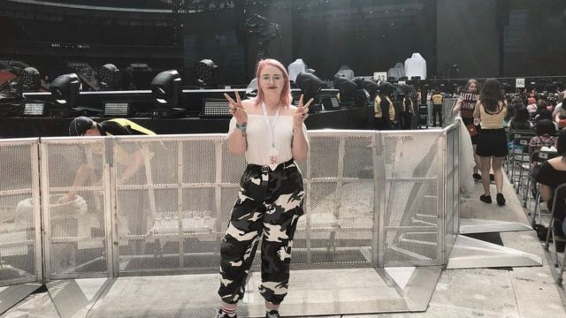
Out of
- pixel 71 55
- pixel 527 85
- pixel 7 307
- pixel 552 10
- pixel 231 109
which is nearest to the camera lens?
pixel 231 109

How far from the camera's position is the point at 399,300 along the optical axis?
3494mm

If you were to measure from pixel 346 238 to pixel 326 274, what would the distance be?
13.0 inches

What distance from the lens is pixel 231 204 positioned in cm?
393

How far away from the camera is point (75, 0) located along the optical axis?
112 ft

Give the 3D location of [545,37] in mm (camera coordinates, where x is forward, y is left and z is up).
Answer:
(24375, -12795, 5934)

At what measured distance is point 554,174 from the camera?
4.43m

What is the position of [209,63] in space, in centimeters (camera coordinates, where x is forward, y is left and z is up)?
(1370, 202, 263)

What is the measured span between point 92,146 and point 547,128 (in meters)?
5.86

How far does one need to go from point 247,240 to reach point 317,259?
135 centimetres

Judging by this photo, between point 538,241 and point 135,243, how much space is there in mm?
3806

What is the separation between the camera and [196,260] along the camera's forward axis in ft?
13.0

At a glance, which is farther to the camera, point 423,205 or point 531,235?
point 531,235

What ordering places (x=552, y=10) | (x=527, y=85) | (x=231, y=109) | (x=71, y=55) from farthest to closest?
(x=71, y=55) > (x=552, y=10) > (x=527, y=85) > (x=231, y=109)

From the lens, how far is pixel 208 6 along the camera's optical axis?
25.2m

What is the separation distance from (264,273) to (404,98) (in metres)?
12.4

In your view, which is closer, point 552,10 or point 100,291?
point 100,291

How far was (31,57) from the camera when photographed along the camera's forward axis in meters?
30.9

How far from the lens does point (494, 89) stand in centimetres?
622

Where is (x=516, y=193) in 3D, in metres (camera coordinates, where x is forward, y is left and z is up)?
(7.19, -3.35, -0.50)

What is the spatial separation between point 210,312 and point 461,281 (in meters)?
1.95

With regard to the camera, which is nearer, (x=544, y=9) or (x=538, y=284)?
(x=538, y=284)

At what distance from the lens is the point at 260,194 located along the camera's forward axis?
2.80 m
